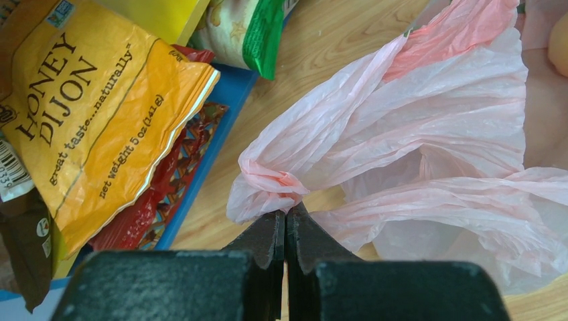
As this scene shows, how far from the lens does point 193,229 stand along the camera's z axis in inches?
15.31

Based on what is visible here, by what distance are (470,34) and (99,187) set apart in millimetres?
250

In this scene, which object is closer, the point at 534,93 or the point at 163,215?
the point at 534,93

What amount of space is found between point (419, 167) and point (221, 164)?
0.292 metres

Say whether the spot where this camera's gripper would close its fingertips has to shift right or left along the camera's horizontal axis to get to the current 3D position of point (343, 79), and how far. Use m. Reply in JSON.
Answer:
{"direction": "right", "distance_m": 0.024}

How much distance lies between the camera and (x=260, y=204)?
110 mm

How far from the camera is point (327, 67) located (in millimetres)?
365

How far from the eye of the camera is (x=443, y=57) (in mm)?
115

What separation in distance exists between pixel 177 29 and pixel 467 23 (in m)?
0.240

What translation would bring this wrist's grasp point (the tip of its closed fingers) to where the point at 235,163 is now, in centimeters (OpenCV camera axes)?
(-7.0, -1.7, 23.5)

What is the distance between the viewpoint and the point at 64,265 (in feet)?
0.870

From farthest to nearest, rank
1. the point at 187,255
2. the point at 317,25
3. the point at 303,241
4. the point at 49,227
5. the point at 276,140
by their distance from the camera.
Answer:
the point at 317,25
the point at 49,227
the point at 276,140
the point at 303,241
the point at 187,255

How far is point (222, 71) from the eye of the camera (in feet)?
1.305

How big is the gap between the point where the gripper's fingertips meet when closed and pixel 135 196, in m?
0.126

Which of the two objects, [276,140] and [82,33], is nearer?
[276,140]

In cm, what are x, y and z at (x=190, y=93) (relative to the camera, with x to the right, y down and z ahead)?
(-7.2, -5.1, 21.1)

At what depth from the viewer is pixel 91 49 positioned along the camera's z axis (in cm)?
22.3

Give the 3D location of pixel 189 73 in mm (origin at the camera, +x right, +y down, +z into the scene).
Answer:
(-72, -65, 208)

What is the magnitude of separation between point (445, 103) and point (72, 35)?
0.881 ft

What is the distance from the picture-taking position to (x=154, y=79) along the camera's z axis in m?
0.216

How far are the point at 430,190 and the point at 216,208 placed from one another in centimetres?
30.1

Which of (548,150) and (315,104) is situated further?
(548,150)

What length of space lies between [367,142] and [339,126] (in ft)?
0.061

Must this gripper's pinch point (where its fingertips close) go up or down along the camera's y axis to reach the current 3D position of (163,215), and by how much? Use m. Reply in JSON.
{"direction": "down", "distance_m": 0.046}

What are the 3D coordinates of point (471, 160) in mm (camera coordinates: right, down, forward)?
(80, -1, 126)

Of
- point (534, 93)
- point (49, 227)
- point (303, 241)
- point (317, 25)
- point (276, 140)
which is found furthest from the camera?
point (317, 25)

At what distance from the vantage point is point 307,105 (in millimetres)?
118
